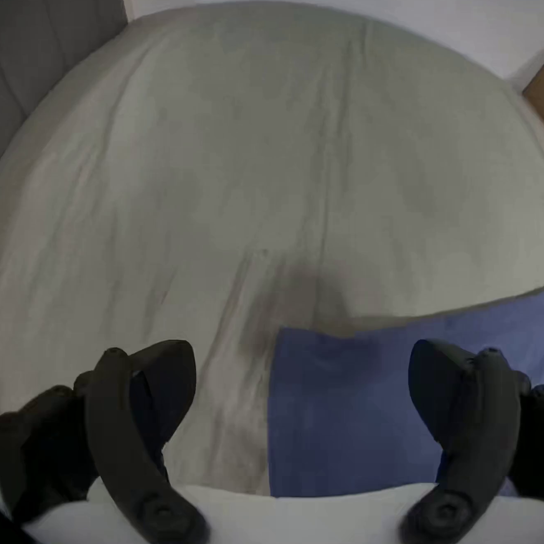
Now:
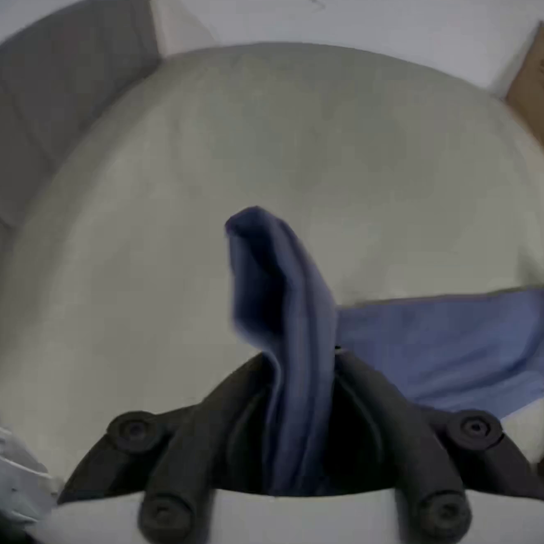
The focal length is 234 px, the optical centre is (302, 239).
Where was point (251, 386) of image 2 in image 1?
on the gripper
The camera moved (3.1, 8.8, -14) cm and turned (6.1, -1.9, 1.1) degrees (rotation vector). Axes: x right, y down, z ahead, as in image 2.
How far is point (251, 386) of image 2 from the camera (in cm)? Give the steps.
Match in image 1: it moves with the camera, so can't triangulate
Depth by eye ≈ 7.0 cm
